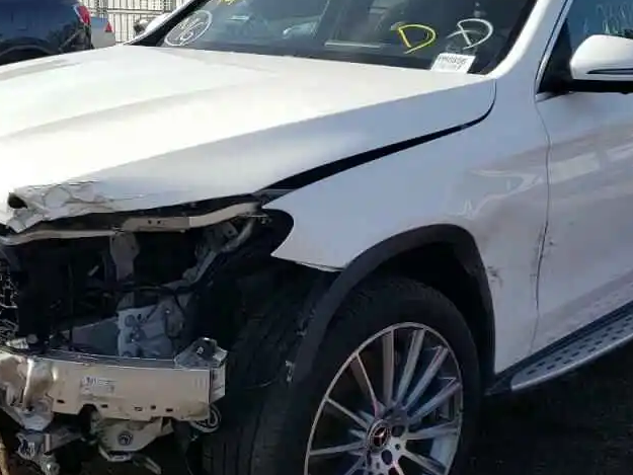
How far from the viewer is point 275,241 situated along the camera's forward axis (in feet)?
8.97

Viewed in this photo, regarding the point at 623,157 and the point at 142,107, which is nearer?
the point at 142,107

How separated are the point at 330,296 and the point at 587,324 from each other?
1574mm

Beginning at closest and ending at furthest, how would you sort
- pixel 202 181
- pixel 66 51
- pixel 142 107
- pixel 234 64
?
pixel 202 181
pixel 142 107
pixel 234 64
pixel 66 51

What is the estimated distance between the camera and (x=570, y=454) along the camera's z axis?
4128 millimetres

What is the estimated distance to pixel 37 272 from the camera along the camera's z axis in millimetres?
2642

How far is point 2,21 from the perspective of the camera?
9606 millimetres

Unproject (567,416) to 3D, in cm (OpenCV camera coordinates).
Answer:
(101, 72, 448)

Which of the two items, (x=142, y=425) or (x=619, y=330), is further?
(x=619, y=330)

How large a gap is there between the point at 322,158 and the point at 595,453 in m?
1.93

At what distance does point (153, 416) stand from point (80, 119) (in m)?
0.92

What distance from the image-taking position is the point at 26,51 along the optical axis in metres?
9.75

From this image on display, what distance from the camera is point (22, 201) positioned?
8.24 ft

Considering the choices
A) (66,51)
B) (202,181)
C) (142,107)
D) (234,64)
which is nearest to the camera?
(202,181)

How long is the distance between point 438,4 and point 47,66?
1.42 m

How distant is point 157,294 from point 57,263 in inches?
10.2

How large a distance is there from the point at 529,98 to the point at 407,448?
45.7 inches

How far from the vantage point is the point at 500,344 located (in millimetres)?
3538

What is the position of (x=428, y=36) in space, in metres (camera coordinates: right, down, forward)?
(0.38, -0.68, 3.80)

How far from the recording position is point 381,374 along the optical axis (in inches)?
123

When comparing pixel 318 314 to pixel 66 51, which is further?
pixel 66 51

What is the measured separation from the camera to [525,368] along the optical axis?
3.70 m

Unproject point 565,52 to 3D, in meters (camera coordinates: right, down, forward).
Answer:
(0.83, -0.62, 3.73)
